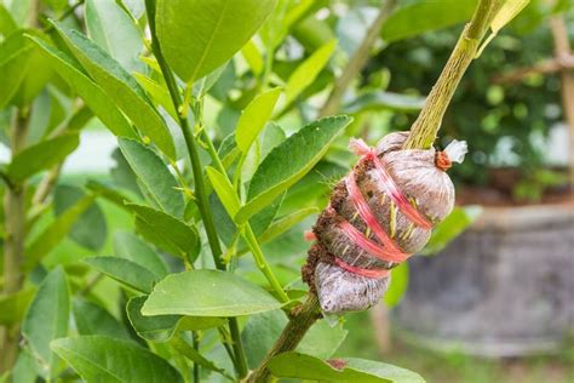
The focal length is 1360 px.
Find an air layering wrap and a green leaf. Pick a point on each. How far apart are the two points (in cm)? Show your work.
Air layering wrap: at (378, 219), depth: about 71.9 cm
Green leaf: at (207, 296), depth: about 72.1 cm
Gap across the image: about 9.9 cm
Depth gap = 72.1 - 71.9 = 0.2 cm
Straight-line distance = sqrt(gap across the image^2 + depth gap^2) = sqrt(9.9^2 + 0.2^2) = 9.9 cm
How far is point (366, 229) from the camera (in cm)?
72.3
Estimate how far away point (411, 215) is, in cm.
71.3
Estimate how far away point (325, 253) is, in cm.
74.5
